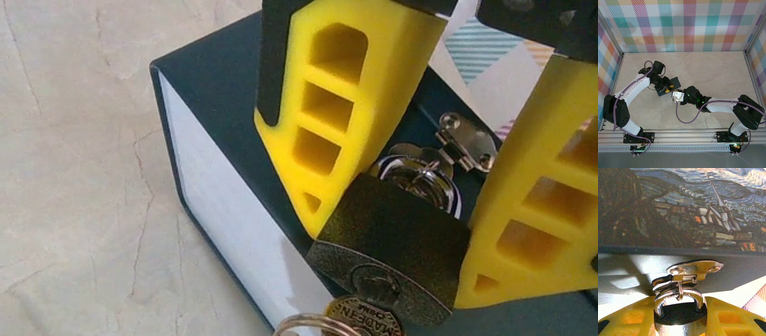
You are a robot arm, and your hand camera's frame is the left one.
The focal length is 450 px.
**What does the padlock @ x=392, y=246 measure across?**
About 3.0 cm.

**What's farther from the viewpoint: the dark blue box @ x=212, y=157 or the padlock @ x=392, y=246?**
The dark blue box.

